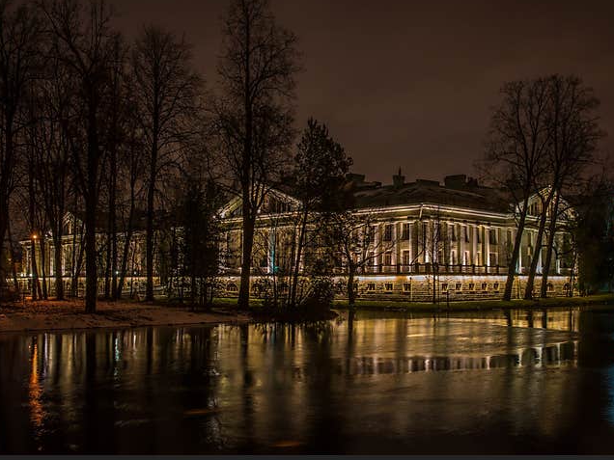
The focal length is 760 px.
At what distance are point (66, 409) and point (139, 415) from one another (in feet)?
4.57

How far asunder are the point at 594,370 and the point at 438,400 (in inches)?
229

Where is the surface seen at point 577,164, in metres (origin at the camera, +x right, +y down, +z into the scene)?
(21.49, -5.21, 60.09)

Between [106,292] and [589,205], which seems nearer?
[106,292]

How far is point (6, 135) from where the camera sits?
36.1 m

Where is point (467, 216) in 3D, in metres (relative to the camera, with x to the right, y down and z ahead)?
(16.75, -1.41, 79.08)

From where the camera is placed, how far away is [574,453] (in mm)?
8965

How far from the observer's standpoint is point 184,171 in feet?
138

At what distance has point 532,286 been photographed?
2473 inches

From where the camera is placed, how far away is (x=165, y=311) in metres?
38.1

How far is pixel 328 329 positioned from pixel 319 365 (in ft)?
47.1

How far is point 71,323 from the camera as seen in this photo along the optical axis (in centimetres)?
3238

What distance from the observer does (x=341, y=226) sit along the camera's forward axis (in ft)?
134

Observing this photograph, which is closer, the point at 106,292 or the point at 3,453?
the point at 3,453

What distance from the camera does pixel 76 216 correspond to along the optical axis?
50271mm

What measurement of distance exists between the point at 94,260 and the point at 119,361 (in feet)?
56.6

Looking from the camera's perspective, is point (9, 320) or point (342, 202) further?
point (342, 202)

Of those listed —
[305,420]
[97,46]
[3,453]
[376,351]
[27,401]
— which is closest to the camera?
[3,453]

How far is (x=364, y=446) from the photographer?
30.6 ft

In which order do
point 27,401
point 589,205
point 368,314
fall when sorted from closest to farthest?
point 27,401 < point 368,314 < point 589,205

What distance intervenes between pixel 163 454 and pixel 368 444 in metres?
2.51

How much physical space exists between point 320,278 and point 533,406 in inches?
1132

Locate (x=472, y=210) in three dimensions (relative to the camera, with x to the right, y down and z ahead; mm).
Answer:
(17283, -2014, 79199)
